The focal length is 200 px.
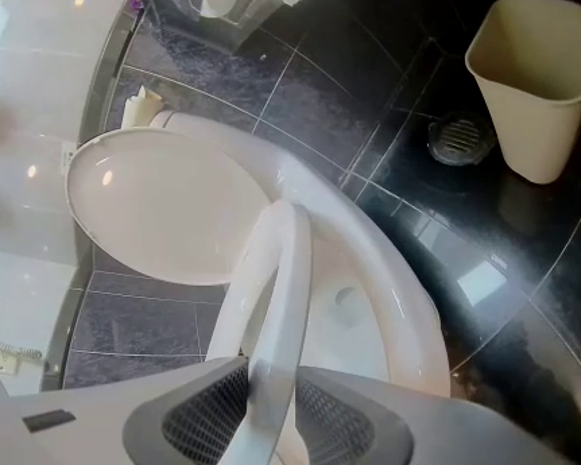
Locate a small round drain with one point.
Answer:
[460,140]

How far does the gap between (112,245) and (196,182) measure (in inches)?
10.47

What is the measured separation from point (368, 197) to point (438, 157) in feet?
0.851

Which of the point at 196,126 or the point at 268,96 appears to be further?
the point at 268,96

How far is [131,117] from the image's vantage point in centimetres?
36.0

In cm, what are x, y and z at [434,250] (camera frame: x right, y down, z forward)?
(39.3, 3.7, 49.8)

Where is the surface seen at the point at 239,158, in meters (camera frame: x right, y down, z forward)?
(-0.098, -0.147, 0.386)

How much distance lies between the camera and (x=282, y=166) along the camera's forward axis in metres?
0.456

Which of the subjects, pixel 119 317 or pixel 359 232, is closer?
pixel 359 232

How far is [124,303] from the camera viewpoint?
0.543 meters

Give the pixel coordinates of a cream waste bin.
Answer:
(535,86)

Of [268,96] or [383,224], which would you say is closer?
[268,96]

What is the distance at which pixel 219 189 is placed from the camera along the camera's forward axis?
0.389 metres

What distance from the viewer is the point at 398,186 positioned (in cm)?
62.4

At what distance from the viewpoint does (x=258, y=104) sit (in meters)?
0.548

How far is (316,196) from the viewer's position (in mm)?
343

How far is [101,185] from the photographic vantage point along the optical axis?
0.325 metres

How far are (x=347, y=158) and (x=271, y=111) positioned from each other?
0.337 m

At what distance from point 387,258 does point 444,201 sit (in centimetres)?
42.7
